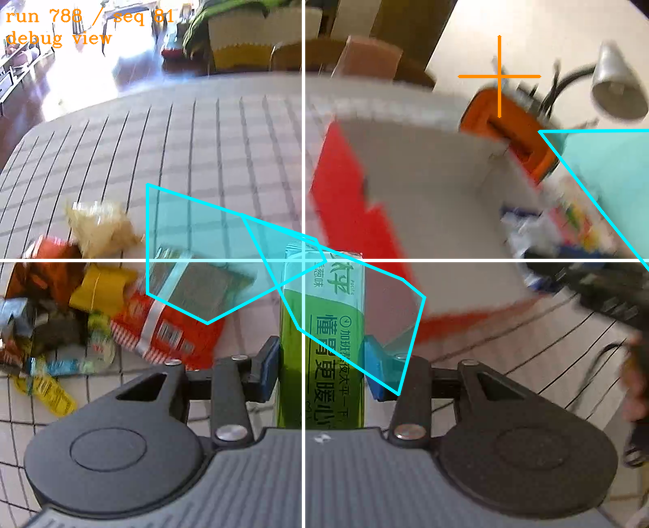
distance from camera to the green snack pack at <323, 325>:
12.3 centimeters
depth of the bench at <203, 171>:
34.5 centimeters
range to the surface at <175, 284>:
23.6 centimeters
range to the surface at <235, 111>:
41.9 centimeters
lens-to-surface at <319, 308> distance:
12.4 centimeters
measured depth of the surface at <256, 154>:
37.7 centimeters
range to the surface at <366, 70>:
68.1 centimeters
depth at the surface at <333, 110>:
47.2 centimeters
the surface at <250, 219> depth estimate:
32.6 centimeters
